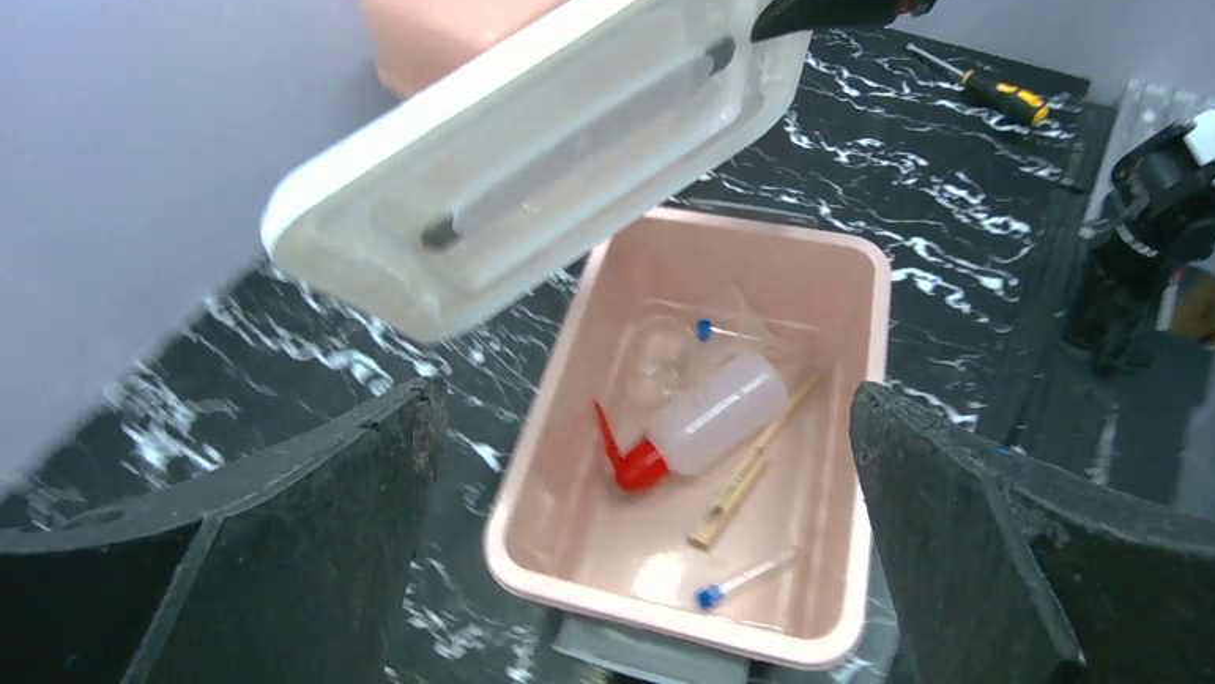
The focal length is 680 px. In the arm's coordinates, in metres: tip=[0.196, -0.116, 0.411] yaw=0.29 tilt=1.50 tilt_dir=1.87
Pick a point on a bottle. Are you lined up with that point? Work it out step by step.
Bottle: at (720, 412)
Going straight down, the gripper lands at: (659, 627)
Offset right in the picture ≈ 0.046 m
Offset up in the picture ≈ 0.170 m
Picture right, in the arm's axes = (cos(yaw), sin(yaw)) = (cos(0.29), sin(0.29)) = (0.958, 0.286)
Picture up, in the arm's axes = (-sin(yaw), cos(yaw)) = (-0.286, 0.958)
Move = offset right * picture right + offset up * picture up = 0.046 * (0.958, 0.286) + 0.170 * (-0.286, 0.958) = (-0.005, 0.176) m
Target = tip + move = (0.196, -0.116) + (-0.005, 0.176) = (0.191, 0.060) m
Length of the move = sqrt((-0.005)^2 + 0.176^2) = 0.176 m
Lined up (within 0.02 m)? 0.176 >= 0.02, so no
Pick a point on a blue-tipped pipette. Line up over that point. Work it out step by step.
Blue-tipped pipette: at (711, 593)
Going straight down, the gripper lands at: (659, 627)
Offset right in the picture ≈ 0.035 m
Offset up in the picture ≈ 0.048 m
Picture right, in the arm's axes = (cos(yaw), sin(yaw)) = (cos(0.29), sin(0.29)) = (0.958, 0.286)
Picture up, in the arm's axes = (-sin(yaw), cos(yaw)) = (-0.286, 0.958)
Move = offset right * picture right + offset up * picture up = 0.035 * (0.958, 0.286) + 0.048 * (-0.286, 0.958) = (0.020, 0.056) m
Target = tip + move = (0.196, -0.116) + (0.020, 0.056) = (0.216, -0.060) m
Length of the move = sqrt(0.020^2 + 0.056^2) = 0.059 m
Lined up to begin with (within 0.02 m)? 0.059 >= 0.02, so no
